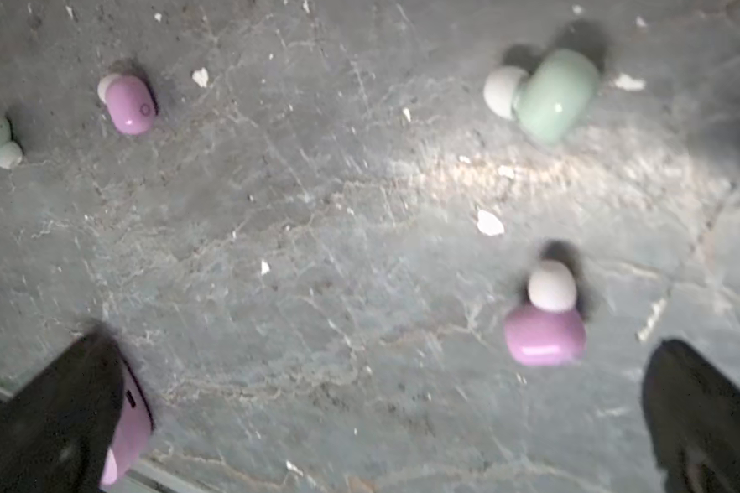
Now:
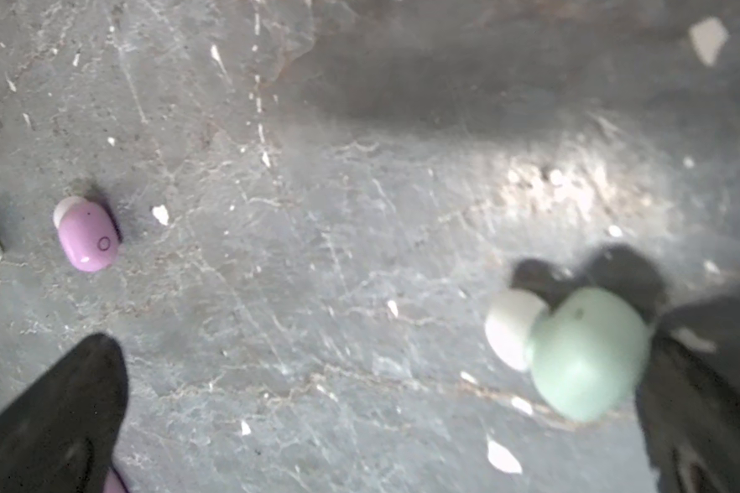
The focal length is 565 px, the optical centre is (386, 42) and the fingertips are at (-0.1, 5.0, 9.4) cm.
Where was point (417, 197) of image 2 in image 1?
[432, 12]
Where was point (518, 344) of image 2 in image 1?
[506, 99]
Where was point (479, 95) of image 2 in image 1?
out of view
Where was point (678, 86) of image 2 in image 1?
out of view
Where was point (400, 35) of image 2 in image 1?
out of view
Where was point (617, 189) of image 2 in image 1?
out of view
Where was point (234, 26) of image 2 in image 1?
out of view
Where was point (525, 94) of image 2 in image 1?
out of view
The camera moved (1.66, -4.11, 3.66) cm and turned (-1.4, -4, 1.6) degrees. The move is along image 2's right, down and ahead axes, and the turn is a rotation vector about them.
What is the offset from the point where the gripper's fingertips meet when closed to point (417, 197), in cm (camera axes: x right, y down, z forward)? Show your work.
Same point in image 1: (432, 12)
Lens distortion: small
With the camera's turn undone = (432, 12) rotated by (1.4, 4, -1.6) degrees = (471, -4)
Disparity in y = -4 - 197 = -201 px
Pixels from centre = -4 - 42 = -46 px
Depth = (focal length * move down - pixels from centre * move ahead) / disparity = (565 * (-4.11) - (-46) * 3.66) / (-201) = (-2322.15 - (-168.36)) / (-201) = -2153.79 / (-201) = 10.7 cm
Right of the camera = (x - centre x) * depth / focal length = (417 - 386) * 10.7 / 565 = 0.6 cm
Down from the camera = (y - centre y) * depth / focal length = (197 - 42) * 10.7 / 565 = 2.9 cm
From the fingertips = (right, down, depth) - fingertips = (0.6, 2.9, 10.7) - (-0.1, 5.0, 9.4) = (0.7, -2.1, 1.3) cm
Between the fingers? no
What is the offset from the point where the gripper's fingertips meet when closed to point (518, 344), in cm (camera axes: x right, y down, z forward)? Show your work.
Same point in image 1: (506, 99)
Lens distortion: small
With the camera's turn undone = (506, 99) rotated by (1.4, 4, -1.6) degrees = (549, 82)
Disparity in y = 82 - 344 = -262 px
Pixels from centre = 82 - 42 = 40 px
Depth = (focal length * move down - pixels from centre * move ahead) / disparity = (565 * (-4.11) - 40 * 3.66) / (-262) = (-2322.15 - 146.4) / (-262) = -2468.55 / (-262) = 9.4 cm
Right of the camera: about 2.2 cm
Down from the camera: about 4.7 cm
From the fingertips = (right, down, depth) - fingertips = (2.2, 4.7, 9.4) - (-0.1, 5.0, 9.4) = (2.3, -0.3, 0.0) cm
Between the fingers? maybe
